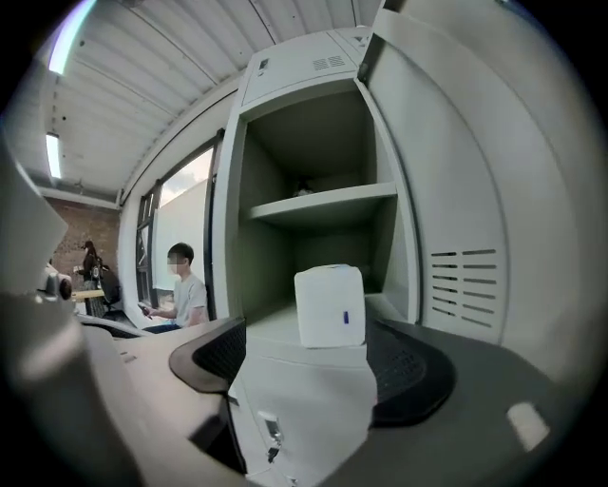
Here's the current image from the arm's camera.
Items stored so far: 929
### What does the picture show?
A fisheye view of a gripper in front of an open grey metal locker with a white block-like item inside, while a person sits by a window in the background.

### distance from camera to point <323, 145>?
~354 mm

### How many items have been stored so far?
So far, 929 items have been stored.

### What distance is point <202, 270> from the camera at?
~1153 mm

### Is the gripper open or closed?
It is open.

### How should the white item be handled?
Grip it gently by its two sides and keep it clear of the locker walls and shelf.

